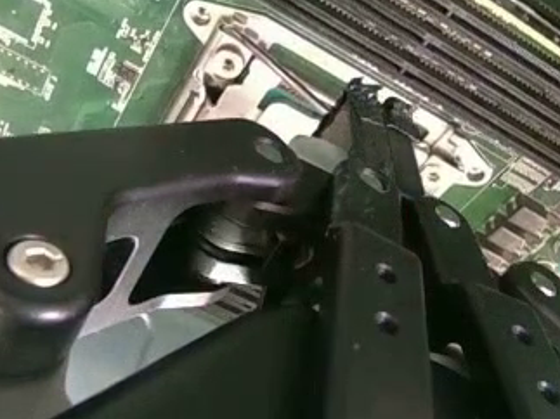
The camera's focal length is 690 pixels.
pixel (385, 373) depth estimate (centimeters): 7.5
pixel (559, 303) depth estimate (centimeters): 11.1
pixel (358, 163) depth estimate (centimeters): 12.4
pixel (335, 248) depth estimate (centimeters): 9.4
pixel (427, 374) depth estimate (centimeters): 7.7
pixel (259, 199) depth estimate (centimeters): 10.7
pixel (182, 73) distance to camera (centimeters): 20.0
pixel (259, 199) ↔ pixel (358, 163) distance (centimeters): 2.5
